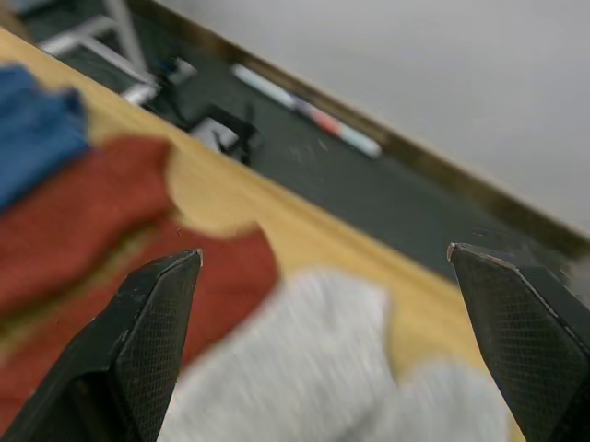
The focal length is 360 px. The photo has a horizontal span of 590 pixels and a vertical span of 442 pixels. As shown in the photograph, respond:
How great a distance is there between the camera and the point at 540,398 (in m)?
0.068

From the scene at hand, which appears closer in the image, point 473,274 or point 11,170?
point 473,274

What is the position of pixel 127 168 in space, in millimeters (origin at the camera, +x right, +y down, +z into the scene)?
(-127, -38, 271)

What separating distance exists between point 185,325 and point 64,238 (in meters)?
0.186

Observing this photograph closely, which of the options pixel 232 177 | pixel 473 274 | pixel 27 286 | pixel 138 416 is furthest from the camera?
pixel 232 177

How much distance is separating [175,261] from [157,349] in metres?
0.023

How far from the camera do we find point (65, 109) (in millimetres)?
283

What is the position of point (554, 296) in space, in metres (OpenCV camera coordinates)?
(0.050, 0.015, 0.068)

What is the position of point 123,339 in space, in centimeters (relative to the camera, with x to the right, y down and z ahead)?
(-2.9, 2.1, 6.1)

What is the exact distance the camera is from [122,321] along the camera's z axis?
64 mm

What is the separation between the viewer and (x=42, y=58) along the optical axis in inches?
13.24

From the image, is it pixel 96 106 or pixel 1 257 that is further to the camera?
pixel 96 106

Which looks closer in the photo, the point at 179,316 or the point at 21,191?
the point at 179,316

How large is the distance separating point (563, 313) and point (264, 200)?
0.234 meters

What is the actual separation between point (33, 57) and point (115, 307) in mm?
384

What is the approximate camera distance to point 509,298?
7.7 centimetres

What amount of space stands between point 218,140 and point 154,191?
0.871 meters

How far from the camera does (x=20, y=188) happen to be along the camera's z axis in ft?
0.816

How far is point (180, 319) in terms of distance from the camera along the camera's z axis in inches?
3.50

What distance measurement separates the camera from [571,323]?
0.062 meters

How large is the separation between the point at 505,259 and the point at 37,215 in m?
0.277

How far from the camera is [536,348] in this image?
6.8cm

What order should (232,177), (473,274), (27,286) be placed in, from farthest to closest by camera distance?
(232,177)
(27,286)
(473,274)
